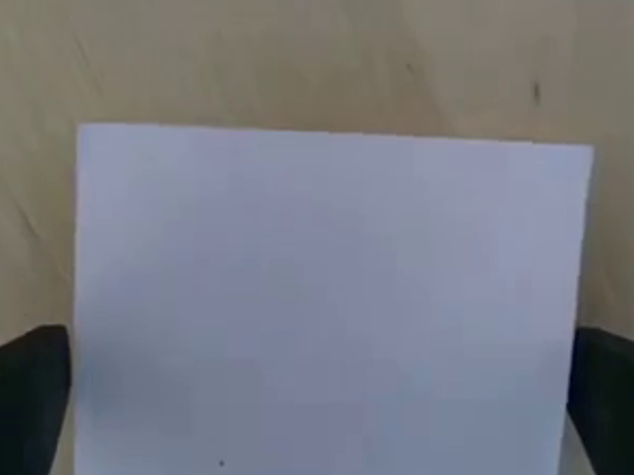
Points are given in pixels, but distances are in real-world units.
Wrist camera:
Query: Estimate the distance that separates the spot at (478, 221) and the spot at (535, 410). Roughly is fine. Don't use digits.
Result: Three centimetres.
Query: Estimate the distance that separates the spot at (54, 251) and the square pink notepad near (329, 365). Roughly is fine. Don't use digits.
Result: Five centimetres.
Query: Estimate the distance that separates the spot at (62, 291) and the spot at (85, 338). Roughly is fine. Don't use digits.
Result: One centimetre.
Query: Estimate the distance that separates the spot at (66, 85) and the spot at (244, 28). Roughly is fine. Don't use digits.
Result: Three centimetres.
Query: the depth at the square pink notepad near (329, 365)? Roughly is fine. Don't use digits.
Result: Eleven centimetres.
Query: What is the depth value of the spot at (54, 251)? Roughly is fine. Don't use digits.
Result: Eleven centimetres.
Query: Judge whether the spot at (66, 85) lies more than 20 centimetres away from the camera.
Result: No.
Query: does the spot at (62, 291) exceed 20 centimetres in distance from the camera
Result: No.
